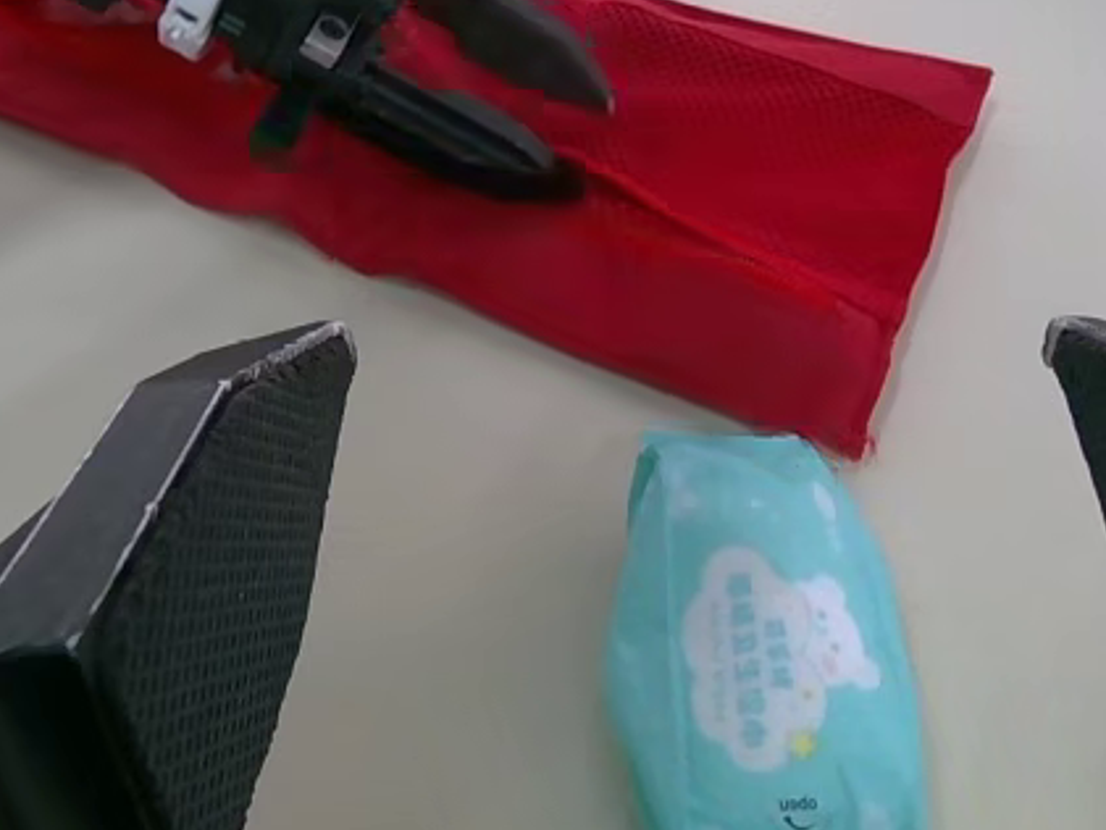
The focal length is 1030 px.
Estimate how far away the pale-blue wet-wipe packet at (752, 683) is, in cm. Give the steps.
True span ≈ 5.5 cm
Edge pixels: (608, 696), (909, 671)
Span in pixels = √((909 - 608)² + (696 - 671)²) = 302 px
Depth = focal length × true span / span in pixels = 1030 × 5.5 / 302 = 18.8 cm
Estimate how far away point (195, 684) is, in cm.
6.6
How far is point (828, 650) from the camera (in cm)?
17.9
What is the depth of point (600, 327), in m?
0.26
